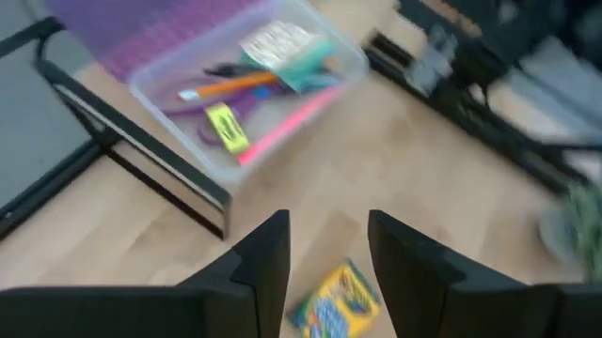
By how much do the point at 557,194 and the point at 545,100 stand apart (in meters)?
0.279

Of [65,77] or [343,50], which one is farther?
[343,50]

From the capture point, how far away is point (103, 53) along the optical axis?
0.946 feet

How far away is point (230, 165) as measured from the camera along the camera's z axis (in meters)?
0.261

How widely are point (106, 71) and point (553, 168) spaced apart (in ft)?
2.425

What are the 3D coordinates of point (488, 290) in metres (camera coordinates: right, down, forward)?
(0.030, 0.019, 0.048)

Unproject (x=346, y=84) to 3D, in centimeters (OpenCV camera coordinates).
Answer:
(4.6, -9.5, 32.7)

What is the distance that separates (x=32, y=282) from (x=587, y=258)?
71.9 cm

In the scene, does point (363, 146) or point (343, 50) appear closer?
point (343, 50)

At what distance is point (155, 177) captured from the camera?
1.353 ft

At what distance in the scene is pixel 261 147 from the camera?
0.286 m

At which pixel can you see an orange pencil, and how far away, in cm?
(226, 86), 29.6 cm

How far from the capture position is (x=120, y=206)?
1.274 feet

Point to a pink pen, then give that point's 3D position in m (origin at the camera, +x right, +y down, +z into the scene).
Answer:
[285, 126], at (-0.018, -0.046, 0.308)

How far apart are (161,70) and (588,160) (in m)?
0.787

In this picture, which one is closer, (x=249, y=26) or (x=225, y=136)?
(x=225, y=136)

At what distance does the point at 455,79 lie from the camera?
0.528 metres

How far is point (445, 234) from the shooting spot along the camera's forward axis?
47.9 cm

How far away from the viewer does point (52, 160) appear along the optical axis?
38.6cm
